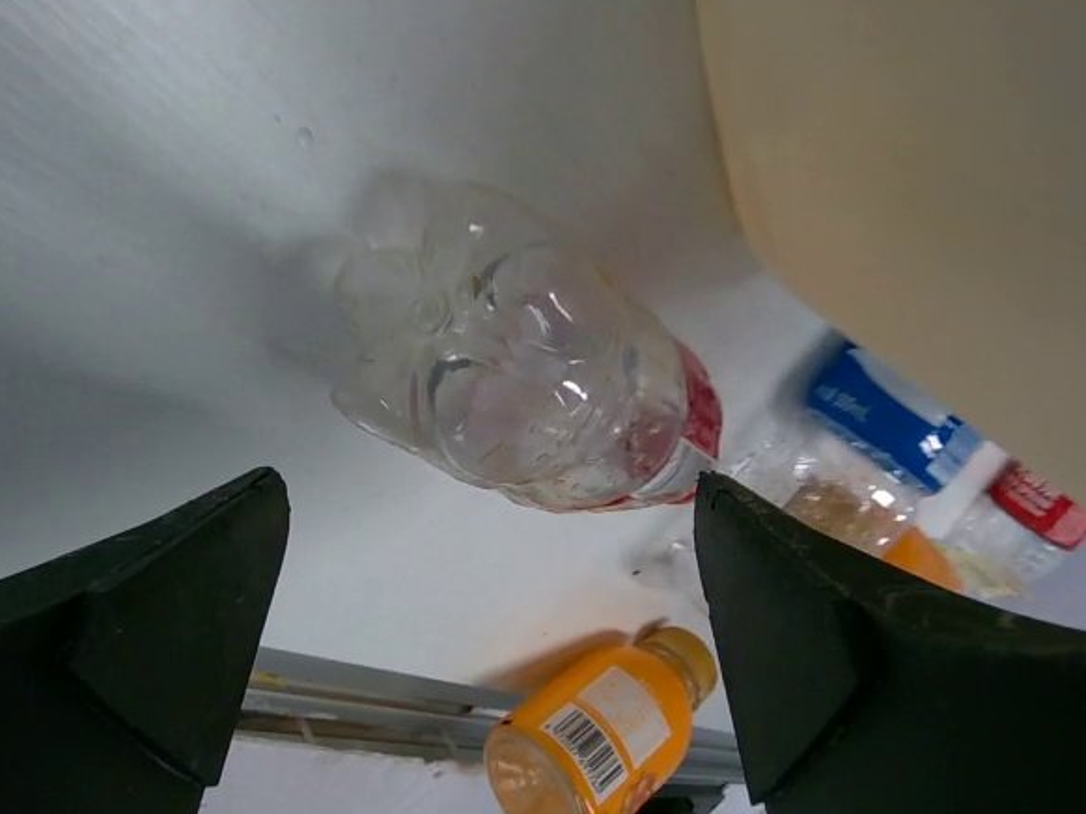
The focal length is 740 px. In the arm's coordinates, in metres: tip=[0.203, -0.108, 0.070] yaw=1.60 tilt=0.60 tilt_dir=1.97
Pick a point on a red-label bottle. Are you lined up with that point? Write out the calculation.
Red-label bottle: pixel (512, 398)
Spot straight below the gripper: (487, 485)
Error right in the image ≈ 0.006 m
Error up in the image ≈ 0.021 m
Image right, in the arm's axes = (cos(yaw), sin(yaw)) = (cos(1.60), sin(1.60)) = (-0.029, 1.000)
Image up, in the arm's axes = (-sin(yaw), cos(yaw)) = (-1.000, -0.029)
Move = error right × image right + error up × image up = 0.006 × (-0.029, 1.000) + 0.021 × (-1.000, -0.029) = (-0.021, 0.005) m
New position = tip + move = (0.203, -0.108) + (-0.021, 0.005) = (0.182, -0.103) m
Distance to move = √((-0.021)² + 0.005²) = 0.022 m
Lined up (within 0.02 m)? 0.022 ≥ 0.02, so no
